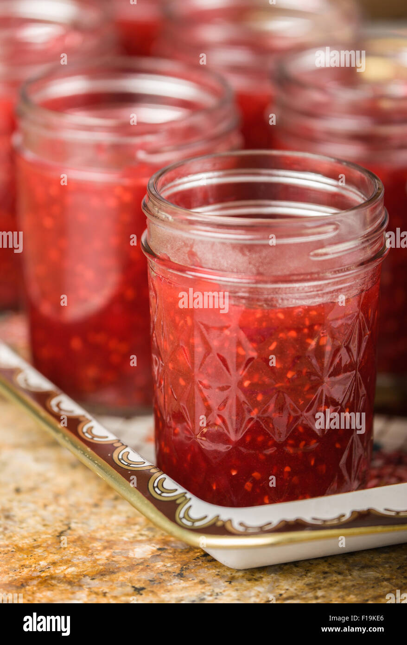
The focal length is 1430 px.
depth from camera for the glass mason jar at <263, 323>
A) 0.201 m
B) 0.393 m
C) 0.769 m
B) 0.393 m
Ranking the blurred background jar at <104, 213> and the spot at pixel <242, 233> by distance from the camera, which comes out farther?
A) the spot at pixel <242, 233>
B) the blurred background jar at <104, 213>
B) the blurred background jar at <104, 213>
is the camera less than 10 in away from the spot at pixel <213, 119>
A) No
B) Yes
A) No
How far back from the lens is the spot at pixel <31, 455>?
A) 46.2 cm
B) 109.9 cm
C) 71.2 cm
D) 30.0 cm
A) 46.2 cm
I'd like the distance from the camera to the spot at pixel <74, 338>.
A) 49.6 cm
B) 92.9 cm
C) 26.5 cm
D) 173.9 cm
A) 49.6 cm
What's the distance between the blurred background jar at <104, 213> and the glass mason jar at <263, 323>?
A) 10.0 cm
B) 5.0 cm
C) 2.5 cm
A) 10.0 cm
